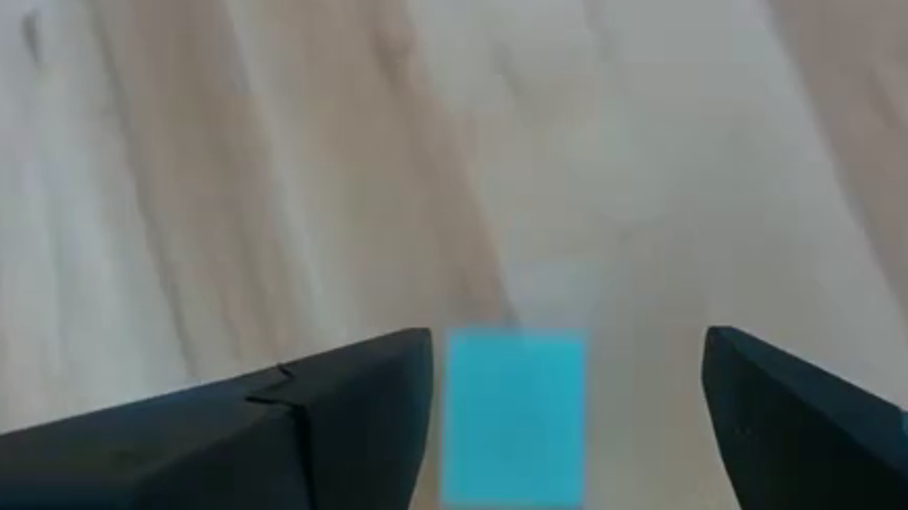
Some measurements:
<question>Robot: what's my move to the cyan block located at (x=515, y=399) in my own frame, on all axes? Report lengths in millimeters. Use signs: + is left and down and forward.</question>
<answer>8, 26, 28</answer>
